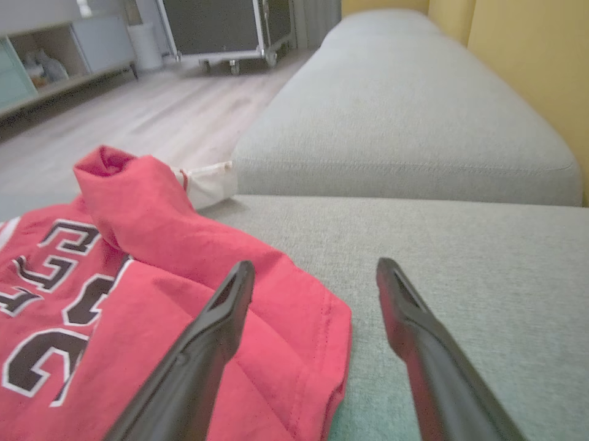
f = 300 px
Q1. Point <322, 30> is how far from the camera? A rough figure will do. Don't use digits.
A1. three hundred one centimetres

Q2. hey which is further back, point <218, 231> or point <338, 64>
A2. point <338, 64>

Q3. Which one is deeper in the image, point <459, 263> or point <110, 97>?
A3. point <110, 97>

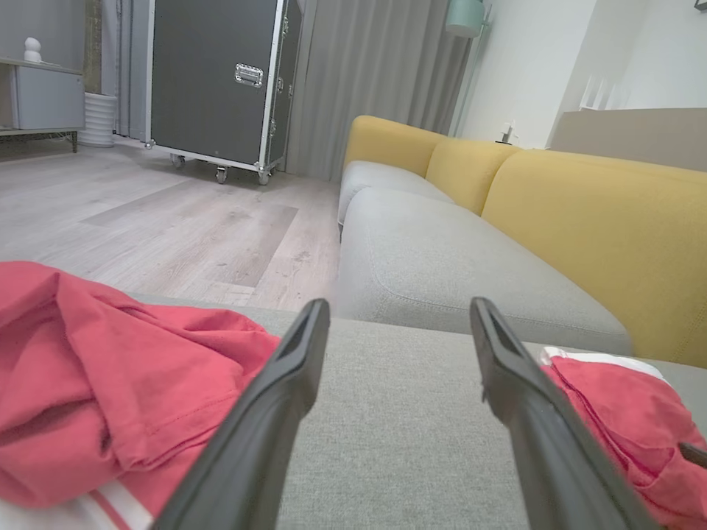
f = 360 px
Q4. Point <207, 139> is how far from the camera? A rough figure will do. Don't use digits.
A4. two hundred thirty-seven centimetres

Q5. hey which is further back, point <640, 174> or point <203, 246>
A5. point <203, 246>

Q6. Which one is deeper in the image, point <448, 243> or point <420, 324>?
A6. point <448, 243>

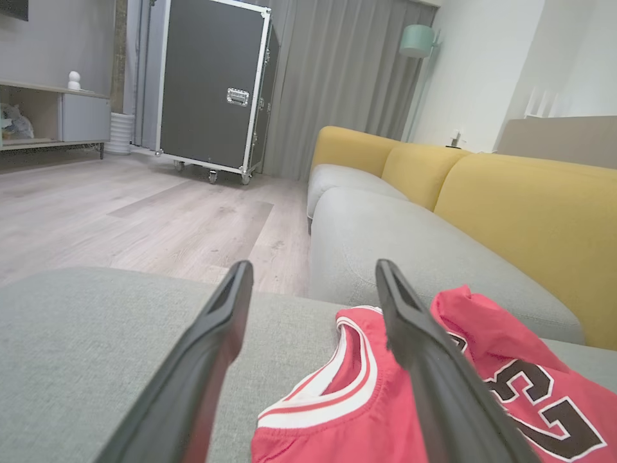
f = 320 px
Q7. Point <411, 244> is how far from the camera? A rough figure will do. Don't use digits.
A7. eighty-one centimetres

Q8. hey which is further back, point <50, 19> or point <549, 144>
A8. point <50, 19>

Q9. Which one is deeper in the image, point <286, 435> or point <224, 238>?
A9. point <224, 238>

